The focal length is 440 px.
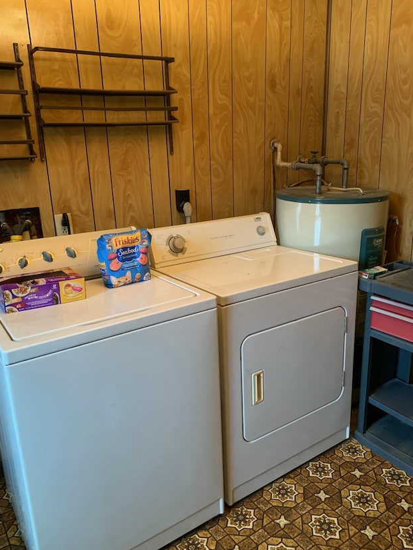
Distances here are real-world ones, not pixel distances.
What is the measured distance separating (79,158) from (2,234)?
0.47 meters

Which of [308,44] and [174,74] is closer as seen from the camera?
[174,74]

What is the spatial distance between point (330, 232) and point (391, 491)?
112cm

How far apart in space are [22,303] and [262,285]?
2.71 ft

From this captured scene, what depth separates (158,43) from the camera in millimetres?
2055

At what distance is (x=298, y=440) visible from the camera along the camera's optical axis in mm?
1881

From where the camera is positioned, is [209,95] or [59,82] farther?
[209,95]

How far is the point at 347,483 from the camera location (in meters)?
1.84

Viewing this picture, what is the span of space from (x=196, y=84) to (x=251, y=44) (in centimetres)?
42

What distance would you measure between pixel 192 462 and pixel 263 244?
1.11m

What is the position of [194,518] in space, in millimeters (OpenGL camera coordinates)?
(-43, -899, -1619)

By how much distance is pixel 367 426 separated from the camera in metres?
2.13

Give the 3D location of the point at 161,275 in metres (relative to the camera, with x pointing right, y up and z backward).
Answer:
(-0.18, 0.00, -1.77)

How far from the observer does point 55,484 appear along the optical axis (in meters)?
1.26

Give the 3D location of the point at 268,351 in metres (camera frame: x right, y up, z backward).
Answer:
(0.24, -0.29, -1.67)

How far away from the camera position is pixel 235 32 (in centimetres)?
228

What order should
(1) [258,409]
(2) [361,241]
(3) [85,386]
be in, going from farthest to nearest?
(2) [361,241]
(1) [258,409]
(3) [85,386]

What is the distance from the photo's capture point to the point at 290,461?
1.89m

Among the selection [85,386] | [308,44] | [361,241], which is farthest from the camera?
[308,44]

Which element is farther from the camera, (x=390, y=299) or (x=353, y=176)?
(x=353, y=176)

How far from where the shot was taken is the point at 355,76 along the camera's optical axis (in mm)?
2454

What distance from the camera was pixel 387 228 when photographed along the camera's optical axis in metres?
2.37

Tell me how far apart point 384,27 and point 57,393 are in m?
2.30
